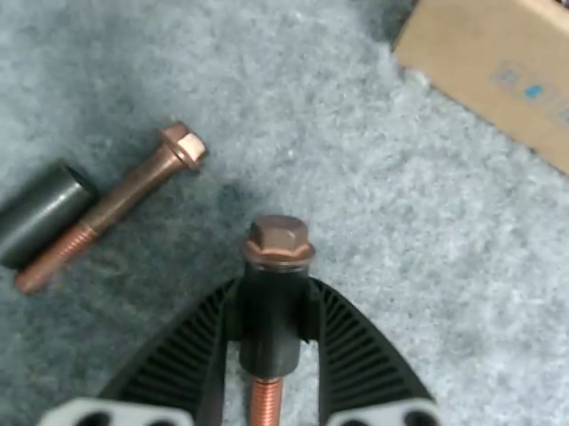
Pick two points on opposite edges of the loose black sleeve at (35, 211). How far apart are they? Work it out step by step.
Physical size: about 1.7 cm
Edges: (19, 193), (57, 235)
Size in pixels = sqrt((57 - 19)^2 + (235 - 193)^2) = 57 px
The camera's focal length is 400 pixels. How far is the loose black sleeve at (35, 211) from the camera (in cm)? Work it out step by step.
Distance = focal length * physical size / size in pixels = 400 * 1.7 / 57 = 11.9 cm
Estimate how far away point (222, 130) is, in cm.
14.1
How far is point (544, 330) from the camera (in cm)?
13.8
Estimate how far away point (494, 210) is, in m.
0.144
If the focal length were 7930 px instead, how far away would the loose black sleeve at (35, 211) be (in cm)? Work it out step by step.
Distance = focal length * physical size / size in pixels = 7930 * 1.7 / 57 = 236.5 cm
